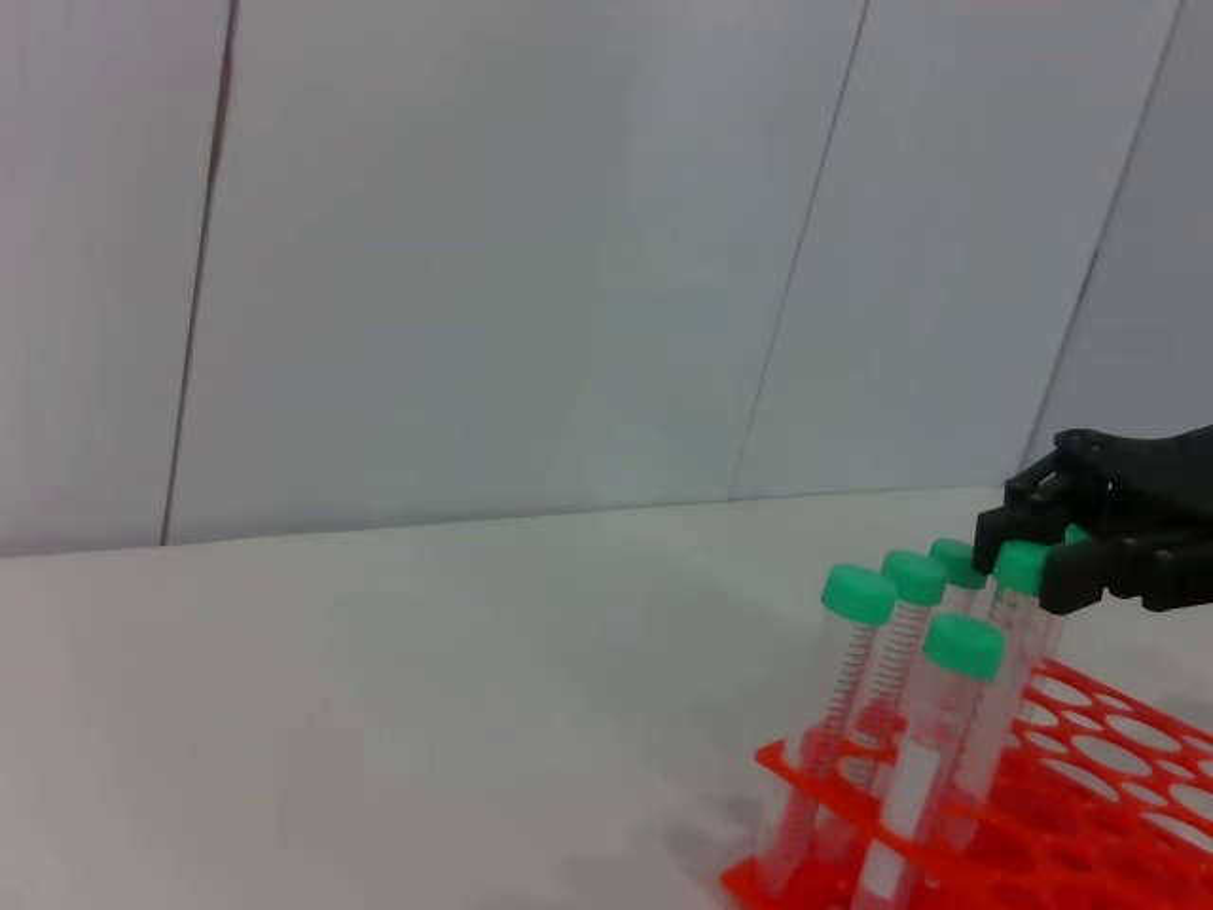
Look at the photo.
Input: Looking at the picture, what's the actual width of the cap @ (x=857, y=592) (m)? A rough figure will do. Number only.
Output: 0.02
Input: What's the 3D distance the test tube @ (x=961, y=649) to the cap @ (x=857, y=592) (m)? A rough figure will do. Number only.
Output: 0.04
